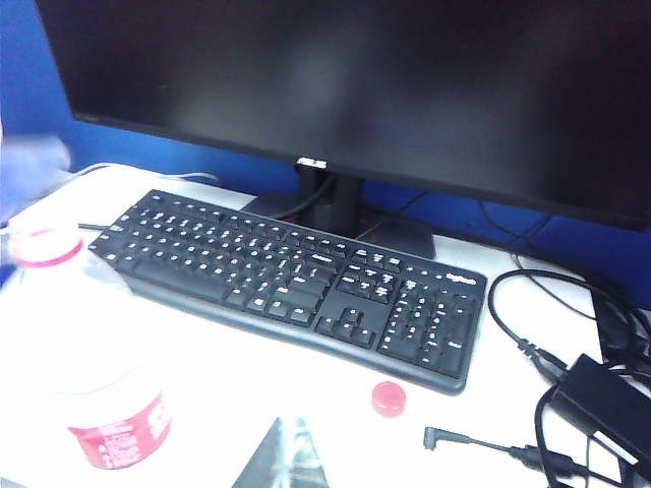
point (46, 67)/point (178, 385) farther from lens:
Point (46, 67)
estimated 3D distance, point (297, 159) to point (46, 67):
19.4 inches
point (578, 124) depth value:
14.7 inches
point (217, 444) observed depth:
14.9 inches
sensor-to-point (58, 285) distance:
9.2 inches
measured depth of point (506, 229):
23.9 inches
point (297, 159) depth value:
19.0 inches
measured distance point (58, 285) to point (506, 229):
20.6 inches
